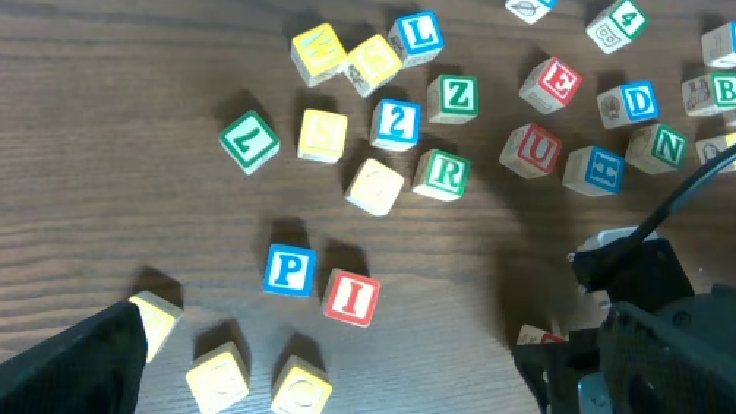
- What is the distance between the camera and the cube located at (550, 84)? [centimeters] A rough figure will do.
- 37 centimeters, roughly.
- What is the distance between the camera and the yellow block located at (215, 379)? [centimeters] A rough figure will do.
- 29 centimeters, roughly.
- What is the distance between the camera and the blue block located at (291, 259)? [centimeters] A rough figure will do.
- 31 centimeters, roughly.
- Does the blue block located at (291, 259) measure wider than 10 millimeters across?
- Yes.
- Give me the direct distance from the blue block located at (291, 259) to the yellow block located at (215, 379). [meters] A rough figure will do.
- Around 0.09 meters.
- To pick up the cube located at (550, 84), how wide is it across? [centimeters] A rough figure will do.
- Around 4 centimeters across.
